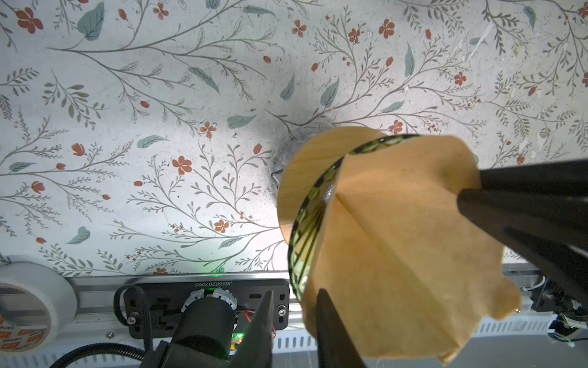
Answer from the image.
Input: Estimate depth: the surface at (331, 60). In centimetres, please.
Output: 21.8 centimeters
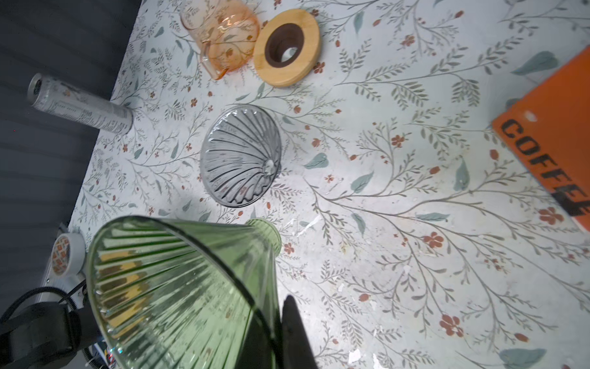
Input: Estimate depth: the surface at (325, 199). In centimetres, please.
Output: 28.5 centimeters
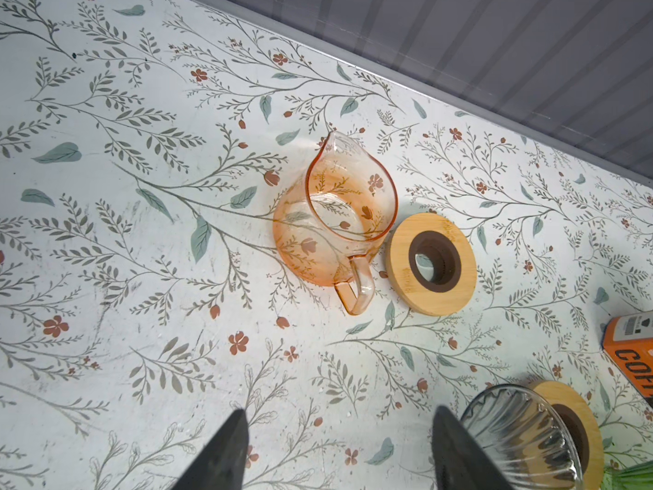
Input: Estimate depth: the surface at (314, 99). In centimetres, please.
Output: 36.1 centimeters
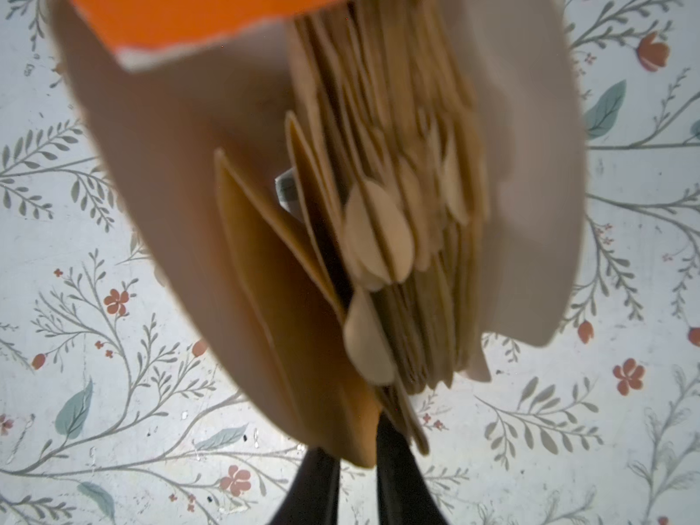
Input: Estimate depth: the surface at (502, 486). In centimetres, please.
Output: 15.3 centimeters
